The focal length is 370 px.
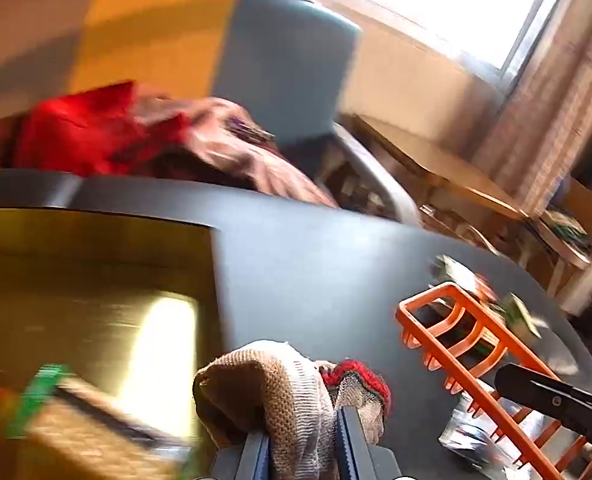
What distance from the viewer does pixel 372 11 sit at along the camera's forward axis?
119.4 cm

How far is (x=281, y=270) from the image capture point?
396 millimetres

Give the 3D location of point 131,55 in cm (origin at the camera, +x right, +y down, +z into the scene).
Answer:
(-41.5, -50.1, 80.4)

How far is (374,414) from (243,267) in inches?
10.68

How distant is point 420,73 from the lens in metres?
1.341

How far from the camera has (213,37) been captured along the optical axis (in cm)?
85.3

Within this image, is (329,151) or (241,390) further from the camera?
(329,151)

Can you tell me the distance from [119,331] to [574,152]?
1.834m

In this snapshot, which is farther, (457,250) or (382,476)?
(457,250)

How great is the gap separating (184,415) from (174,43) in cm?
91.8

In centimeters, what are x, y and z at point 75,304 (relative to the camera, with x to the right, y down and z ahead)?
(-17.9, 4.4, 25.7)

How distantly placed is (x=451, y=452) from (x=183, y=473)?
0.229 meters

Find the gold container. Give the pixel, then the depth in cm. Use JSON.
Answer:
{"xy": [73, 260], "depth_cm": 29.3}

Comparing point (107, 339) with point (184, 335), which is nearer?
point (107, 339)

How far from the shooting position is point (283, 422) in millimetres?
91

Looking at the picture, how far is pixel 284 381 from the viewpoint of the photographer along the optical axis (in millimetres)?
98

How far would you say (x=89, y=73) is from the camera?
30.80 inches

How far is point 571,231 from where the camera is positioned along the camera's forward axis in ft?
4.679
